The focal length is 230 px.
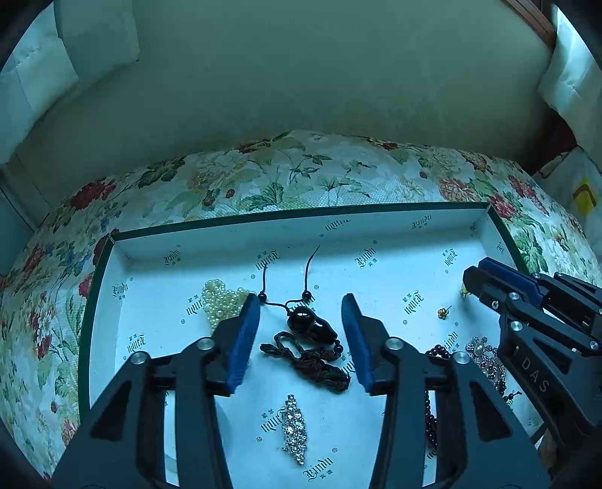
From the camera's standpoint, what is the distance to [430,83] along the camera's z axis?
27.4 centimetres

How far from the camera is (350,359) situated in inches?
4.98

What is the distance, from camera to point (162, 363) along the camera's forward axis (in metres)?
0.068

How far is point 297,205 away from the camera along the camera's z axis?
19.8 cm

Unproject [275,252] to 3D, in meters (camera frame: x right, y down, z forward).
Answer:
(-0.018, 0.007, 0.168)

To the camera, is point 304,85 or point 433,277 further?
point 304,85

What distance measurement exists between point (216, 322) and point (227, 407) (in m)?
0.054

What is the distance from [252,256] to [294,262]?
1.22 inches

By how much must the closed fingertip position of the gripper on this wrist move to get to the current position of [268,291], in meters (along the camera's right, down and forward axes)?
(-0.021, -0.002, 0.021)

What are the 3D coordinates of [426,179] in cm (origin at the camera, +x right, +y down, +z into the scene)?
(15.4, -7.8, 24.8)

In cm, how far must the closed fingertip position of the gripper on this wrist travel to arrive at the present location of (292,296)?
2.1

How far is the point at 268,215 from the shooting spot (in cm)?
14.9

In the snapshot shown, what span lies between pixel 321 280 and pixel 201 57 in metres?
0.313

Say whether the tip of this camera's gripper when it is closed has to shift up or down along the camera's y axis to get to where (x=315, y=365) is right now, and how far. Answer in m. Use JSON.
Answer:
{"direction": "down", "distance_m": 0.034}

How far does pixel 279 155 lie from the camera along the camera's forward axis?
24.3cm

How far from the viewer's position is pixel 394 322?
139mm

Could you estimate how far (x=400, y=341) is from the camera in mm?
76

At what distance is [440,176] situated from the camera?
258 millimetres

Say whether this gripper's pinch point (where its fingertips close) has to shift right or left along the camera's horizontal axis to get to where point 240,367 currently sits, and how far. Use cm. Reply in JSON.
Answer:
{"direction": "left", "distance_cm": 2.3}

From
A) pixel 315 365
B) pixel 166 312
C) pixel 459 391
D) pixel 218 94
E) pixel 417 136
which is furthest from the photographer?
pixel 417 136

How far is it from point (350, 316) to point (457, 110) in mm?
452

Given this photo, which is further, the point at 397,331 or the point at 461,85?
the point at 461,85

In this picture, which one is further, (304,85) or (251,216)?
(304,85)

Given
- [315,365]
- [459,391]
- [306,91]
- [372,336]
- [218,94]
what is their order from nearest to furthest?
[459,391]
[372,336]
[315,365]
[218,94]
[306,91]

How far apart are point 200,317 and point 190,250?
51mm

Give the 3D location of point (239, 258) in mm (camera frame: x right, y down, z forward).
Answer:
(-45, 11, 165)

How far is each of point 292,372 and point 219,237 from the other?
10.0cm
